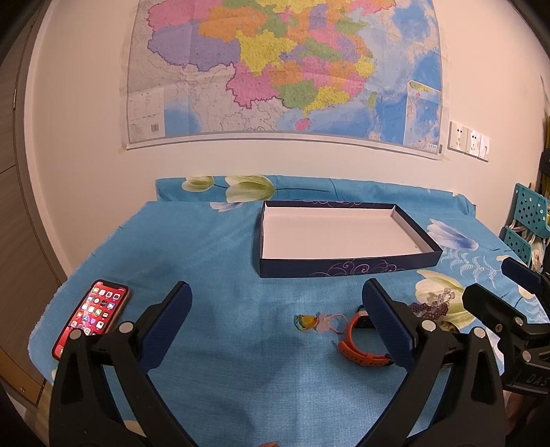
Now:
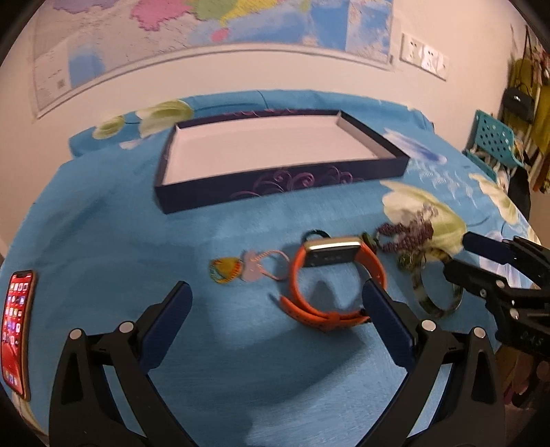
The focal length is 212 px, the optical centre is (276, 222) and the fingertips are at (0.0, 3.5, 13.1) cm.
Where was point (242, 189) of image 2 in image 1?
[320, 271]
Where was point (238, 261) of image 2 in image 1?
[315, 318]
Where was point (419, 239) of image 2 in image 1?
[435, 315]
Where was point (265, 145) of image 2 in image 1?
[335, 234]
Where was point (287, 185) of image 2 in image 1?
[351, 271]
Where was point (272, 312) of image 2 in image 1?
[332, 351]
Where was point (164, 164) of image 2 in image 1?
[262, 240]
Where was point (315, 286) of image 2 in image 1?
[361, 339]
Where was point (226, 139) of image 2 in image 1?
[305, 224]
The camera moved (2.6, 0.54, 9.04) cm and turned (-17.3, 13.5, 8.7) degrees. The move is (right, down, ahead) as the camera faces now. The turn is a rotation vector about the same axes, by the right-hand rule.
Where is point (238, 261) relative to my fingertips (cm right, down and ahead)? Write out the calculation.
In image 1: (315, 318)
Lens distortion: too large to triangulate
Depth ≈ 14.3 cm
Right of the camera = (x − centre x) × depth / focal length = (238 − 276) × 14.3 / 212 = -2.6 cm
Down from the camera = (y − centre y) × depth / focal length = (261 − 222) × 14.3 / 212 = 2.6 cm
Offset = (right, down, depth) − fingertips = (-2.6, 2.6, 14.3) − (0.0, 3.5, 13.1) = (-2.6, -0.9, 1.2) cm
Is that point where the fingertips would close? maybe
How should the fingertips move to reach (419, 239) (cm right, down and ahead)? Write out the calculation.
In image 1: (435, 315)
Lens distortion: too large to triangulate
Depth ≈ 15.7 cm
Right of the camera ≈ 12.7 cm
Down from the camera ≈ 1.6 cm
Offset = (right, down, depth) − fingertips = (12.7, 1.6, 15.7) − (0.0, 3.5, 13.1) = (12.7, -1.9, 2.6) cm
Is that point where the fingertips would close? no
